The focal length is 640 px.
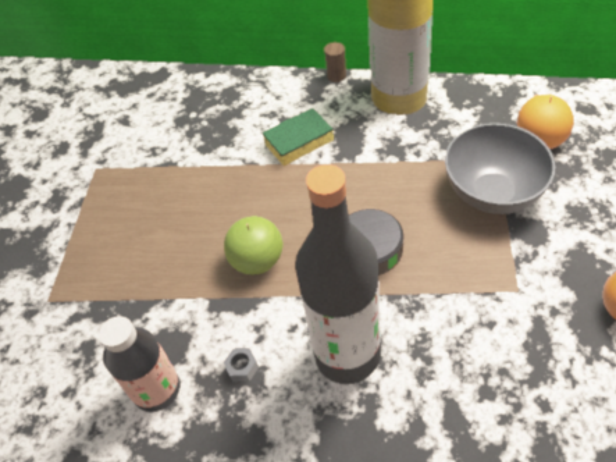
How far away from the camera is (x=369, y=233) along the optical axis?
792 mm

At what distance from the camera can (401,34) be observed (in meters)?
0.84

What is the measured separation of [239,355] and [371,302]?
20.5 cm

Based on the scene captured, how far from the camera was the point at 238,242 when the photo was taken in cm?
77.2

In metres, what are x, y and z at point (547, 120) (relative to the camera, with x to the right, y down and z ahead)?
(0.324, -0.150, 0.835)

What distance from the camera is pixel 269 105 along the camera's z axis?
3.286 feet

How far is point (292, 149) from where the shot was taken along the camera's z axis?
0.90m

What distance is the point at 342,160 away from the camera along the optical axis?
91.6 cm

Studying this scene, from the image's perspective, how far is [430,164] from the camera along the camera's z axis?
0.89m

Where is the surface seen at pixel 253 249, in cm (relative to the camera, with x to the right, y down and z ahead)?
(-6.2, 2.1, 76.8)

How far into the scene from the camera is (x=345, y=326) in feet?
2.00

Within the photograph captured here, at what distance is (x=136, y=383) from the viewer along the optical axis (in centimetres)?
66.8

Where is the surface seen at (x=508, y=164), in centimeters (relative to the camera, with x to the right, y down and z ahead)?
(27.8, -9.2, 86.6)
